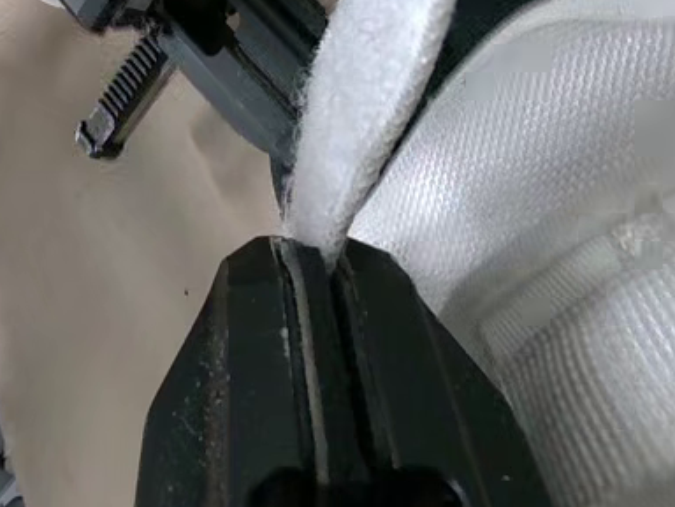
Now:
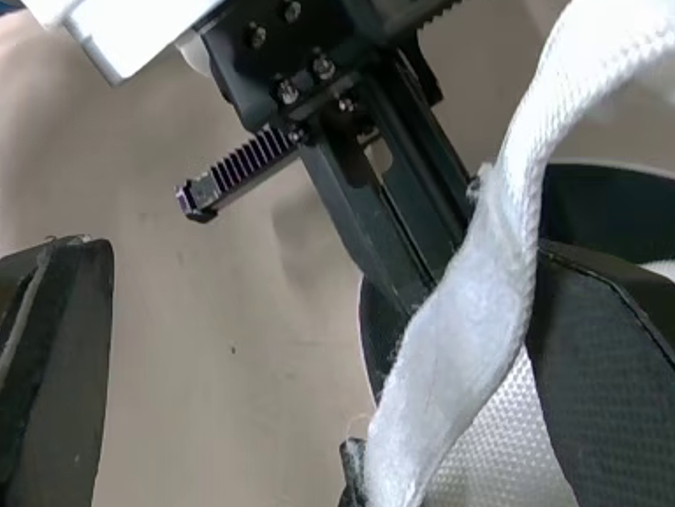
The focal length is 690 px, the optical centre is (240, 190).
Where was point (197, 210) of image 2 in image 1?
[98, 147]
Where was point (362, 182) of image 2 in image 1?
[218, 48]
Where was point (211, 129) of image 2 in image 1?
hidden
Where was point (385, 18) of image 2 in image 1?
out of view
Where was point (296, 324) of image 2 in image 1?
[238, 238]
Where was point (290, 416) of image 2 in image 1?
hidden
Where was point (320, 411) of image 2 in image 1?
hidden
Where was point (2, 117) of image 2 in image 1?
out of view
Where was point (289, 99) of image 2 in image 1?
out of view
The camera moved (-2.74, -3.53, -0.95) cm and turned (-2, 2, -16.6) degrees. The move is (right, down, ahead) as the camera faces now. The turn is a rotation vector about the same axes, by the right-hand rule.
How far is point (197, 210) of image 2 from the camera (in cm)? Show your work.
In image 1: (98, 147)
Lens distortion: small
Corrected for the turn = (98, 147) rotated by (2, -2, 16.6) degrees = (94, 80)
Disparity in y = 80 − 210 = -130 px
Pixels from centre = 80 − 190 = -110 px
Depth = (focal length × move down − pixels from centre × move ahead) / disparity = (690 × (-3.53) − (-110) × (-0.95)) / (-130) = (-2435.7 − 104.5) / (-130) = -2540.2 / (-130) = 19.5 cm
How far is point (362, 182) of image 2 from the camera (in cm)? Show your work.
In image 1: (218, 48)
Lens distortion: small
Corrected for the turn = (218, 48) rotated by (2, -2, 16.6) degrees = (239, 19)
Disparity in y = 19 − 182 = -163 px
Pixels from centre = 19 − 190 = -171 px
Depth = (focal length × move down − pixels from centre × move ahead) / disparity = (690 × (-3.53) − (-171) × (-0.95)) / (-163) = (-2435.7 − 162.45) / (-163) = -2598.15 / (-163) = 15.9 cm
